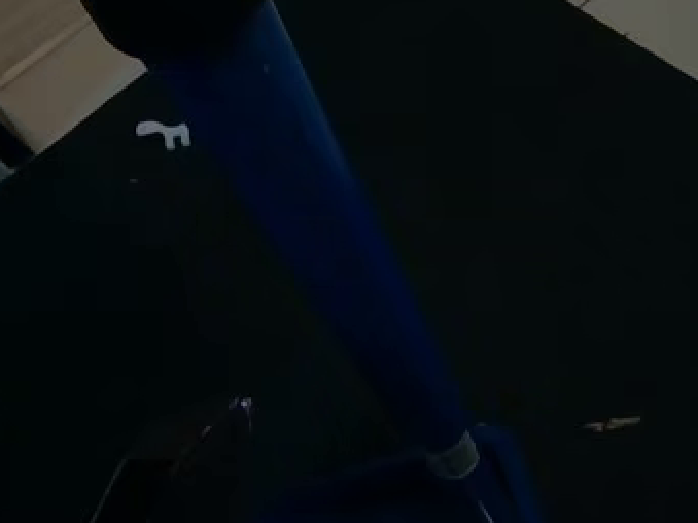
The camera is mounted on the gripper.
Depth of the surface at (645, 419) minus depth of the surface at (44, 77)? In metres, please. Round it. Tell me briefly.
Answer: -0.43 m.
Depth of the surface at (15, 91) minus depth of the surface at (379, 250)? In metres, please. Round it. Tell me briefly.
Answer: 0.93 m.
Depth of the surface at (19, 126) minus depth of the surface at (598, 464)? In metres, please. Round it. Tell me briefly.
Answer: 0.39 m.
